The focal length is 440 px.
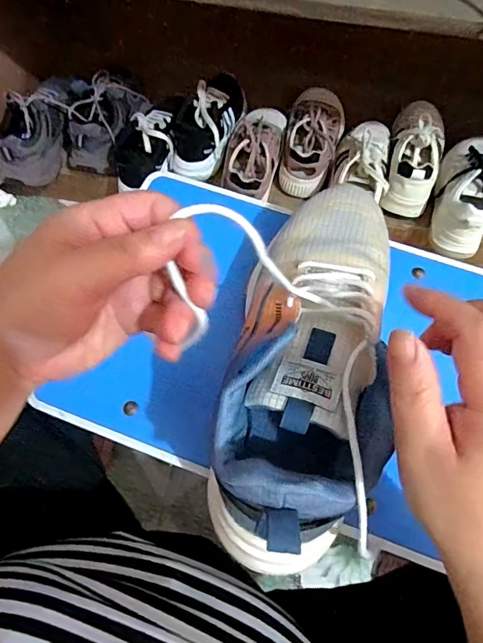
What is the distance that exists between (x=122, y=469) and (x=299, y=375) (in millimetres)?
602

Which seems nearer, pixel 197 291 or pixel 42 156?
pixel 197 291

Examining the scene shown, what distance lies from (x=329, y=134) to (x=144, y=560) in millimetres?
726

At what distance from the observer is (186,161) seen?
79.8cm

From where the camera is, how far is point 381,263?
0.318m

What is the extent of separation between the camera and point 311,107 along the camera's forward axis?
2.546 ft

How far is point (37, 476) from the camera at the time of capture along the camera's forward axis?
399 mm

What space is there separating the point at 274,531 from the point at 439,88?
3.240 feet

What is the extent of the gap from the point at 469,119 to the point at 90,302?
3.234 feet

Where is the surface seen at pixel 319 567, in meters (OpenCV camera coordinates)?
(0.120, 0.380, 0.675)

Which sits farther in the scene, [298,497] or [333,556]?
[333,556]

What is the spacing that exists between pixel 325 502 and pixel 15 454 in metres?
0.292

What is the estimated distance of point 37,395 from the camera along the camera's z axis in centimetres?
32.1

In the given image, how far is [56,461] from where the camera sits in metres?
0.408

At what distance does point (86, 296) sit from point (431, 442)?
160 mm

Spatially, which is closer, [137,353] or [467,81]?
[137,353]

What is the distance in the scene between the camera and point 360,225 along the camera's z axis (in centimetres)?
32.3

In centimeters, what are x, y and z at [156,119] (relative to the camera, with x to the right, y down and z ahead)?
(-15.3, -36.4, 78.7)

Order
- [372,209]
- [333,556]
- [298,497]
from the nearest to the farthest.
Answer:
[298,497]
[372,209]
[333,556]

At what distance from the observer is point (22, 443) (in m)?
0.383

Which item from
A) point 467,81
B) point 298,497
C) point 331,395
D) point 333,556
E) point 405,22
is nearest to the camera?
point 298,497

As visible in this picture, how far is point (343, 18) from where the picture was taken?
49.9 cm

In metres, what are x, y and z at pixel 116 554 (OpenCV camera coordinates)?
(-0.086, 0.160, 0.301)
